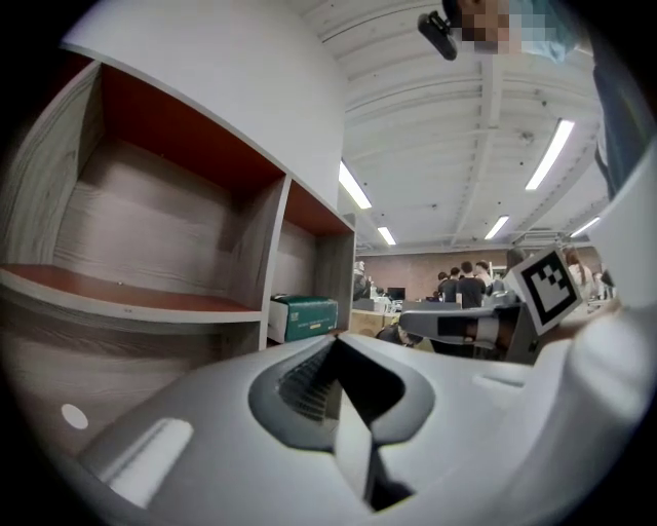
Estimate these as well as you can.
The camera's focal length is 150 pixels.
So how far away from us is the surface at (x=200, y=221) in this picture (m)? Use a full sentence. The surface at (x=200, y=221) is at a depth of 0.217 m.
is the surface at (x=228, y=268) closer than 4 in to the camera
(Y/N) N.
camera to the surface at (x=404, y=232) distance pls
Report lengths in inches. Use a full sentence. The surface at (x=404, y=232) sits 155.9 in from the camera.
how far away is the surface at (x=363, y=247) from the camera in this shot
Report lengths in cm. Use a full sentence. The surface at (x=363, y=247) is at a depth of 498.9 cm.
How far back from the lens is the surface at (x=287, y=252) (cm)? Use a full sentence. From the lens, the surface at (x=287, y=252) is about 38.9 cm away.
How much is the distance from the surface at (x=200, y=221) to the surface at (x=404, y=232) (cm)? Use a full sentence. Between the surface at (x=200, y=221) and the surface at (x=404, y=232), the distance is 444.1 cm.
